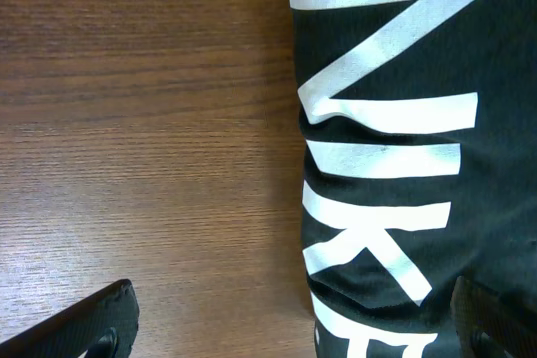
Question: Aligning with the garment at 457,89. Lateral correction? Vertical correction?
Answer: 0.064 m to the right / 0.049 m up

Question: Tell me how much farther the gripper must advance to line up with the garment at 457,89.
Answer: ~0.060 m

